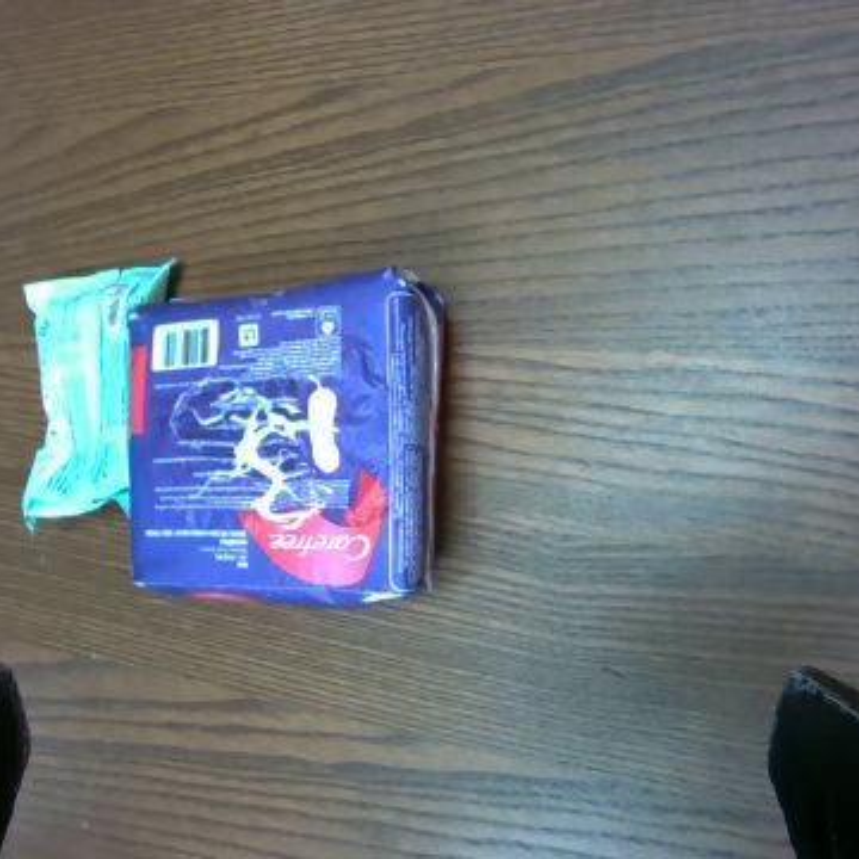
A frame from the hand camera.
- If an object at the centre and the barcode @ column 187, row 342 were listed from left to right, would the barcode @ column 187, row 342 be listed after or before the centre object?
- before
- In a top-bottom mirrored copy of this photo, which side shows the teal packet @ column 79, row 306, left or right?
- left
